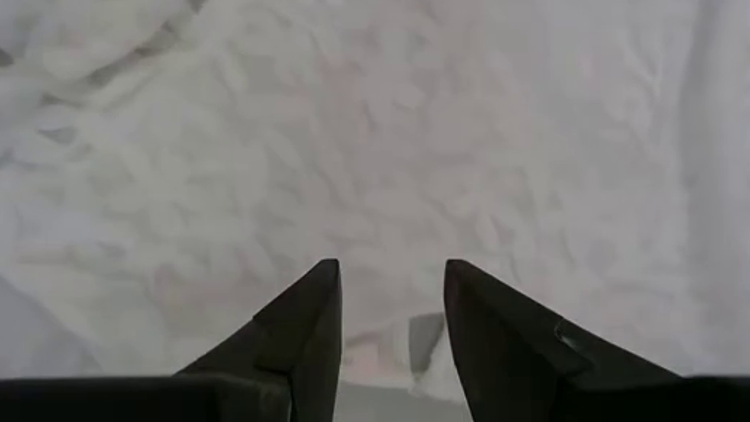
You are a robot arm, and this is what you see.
Lining up the fingers on the white garment at pixel (421, 100) means moving them 0.9 inches right and 1.0 inches up.
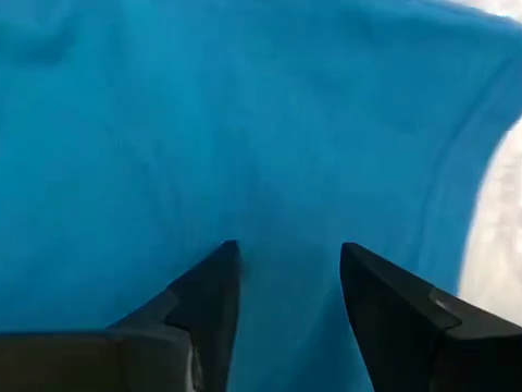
Lining up the fingers on the blue cloth at pixel (136, 131) means moving them 2.0 inches left and 1.4 inches up.
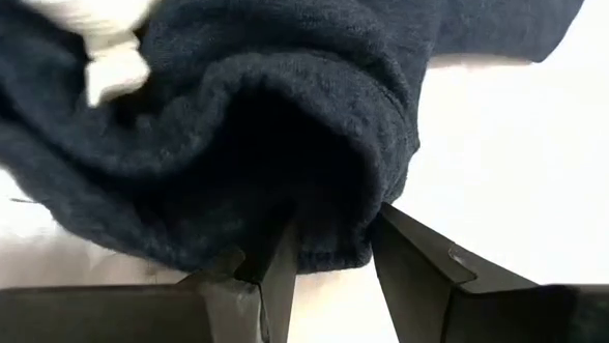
Lining up the fingers on the dark blue-black garment at pixel (267, 121) means moving them 0.8 inches left and 1.3 inches up.
